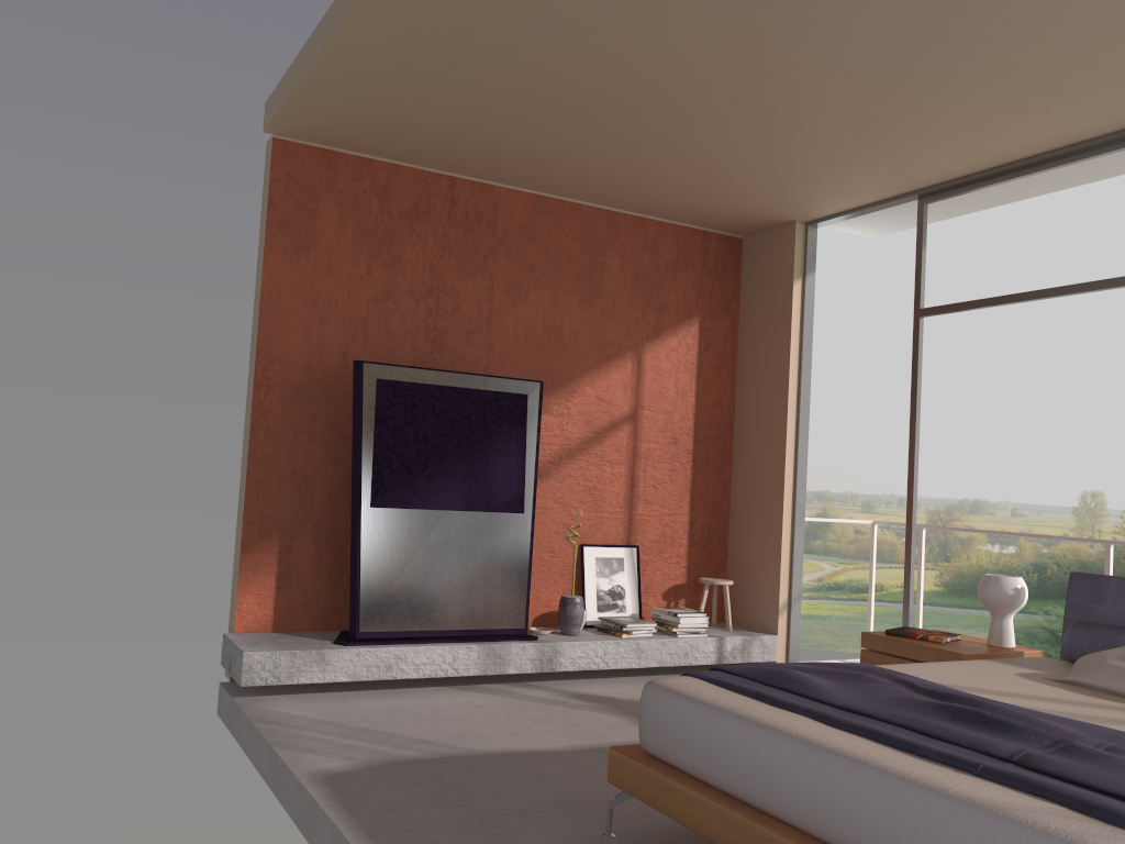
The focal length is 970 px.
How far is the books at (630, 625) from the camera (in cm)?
635.9
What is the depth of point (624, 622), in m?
6.355
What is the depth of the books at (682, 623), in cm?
653.0
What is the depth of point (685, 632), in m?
6.517
